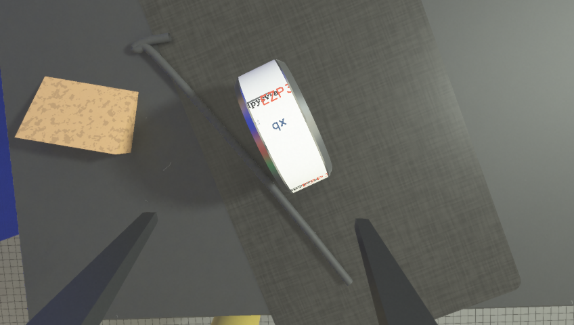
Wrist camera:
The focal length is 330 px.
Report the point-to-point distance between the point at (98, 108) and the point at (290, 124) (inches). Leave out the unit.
6.7
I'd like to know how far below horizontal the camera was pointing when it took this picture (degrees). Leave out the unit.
85
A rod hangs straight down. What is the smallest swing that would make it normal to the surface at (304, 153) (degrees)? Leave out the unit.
27
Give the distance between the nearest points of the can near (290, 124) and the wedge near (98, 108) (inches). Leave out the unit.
3.6
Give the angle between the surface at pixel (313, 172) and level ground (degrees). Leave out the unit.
50
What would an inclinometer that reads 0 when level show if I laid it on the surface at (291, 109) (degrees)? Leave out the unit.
7
